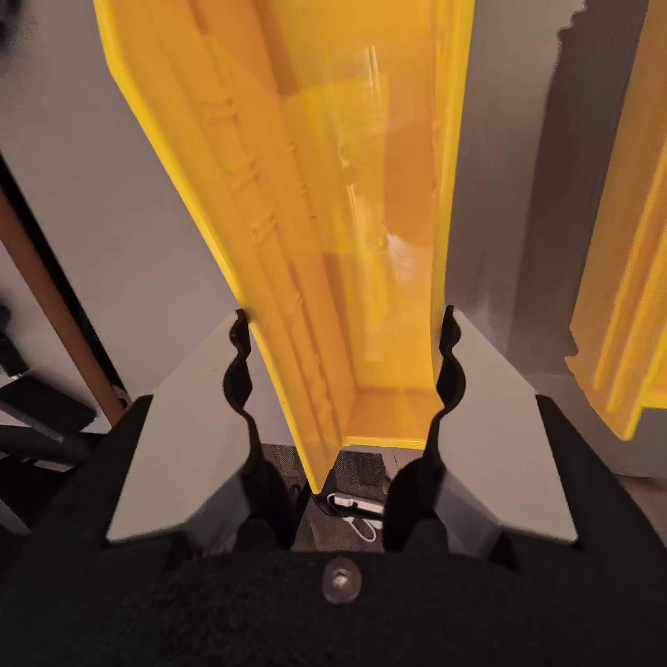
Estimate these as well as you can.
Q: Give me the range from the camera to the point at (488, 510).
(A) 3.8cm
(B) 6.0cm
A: (B) 6.0cm
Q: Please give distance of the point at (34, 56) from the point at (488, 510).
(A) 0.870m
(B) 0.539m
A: (B) 0.539m
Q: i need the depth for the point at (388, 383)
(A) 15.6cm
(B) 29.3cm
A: (B) 29.3cm
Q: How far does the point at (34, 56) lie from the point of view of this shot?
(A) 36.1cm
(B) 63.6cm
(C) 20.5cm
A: (A) 36.1cm
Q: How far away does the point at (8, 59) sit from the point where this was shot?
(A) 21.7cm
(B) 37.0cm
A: (B) 37.0cm
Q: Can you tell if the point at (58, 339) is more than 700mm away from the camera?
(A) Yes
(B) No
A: (B) No
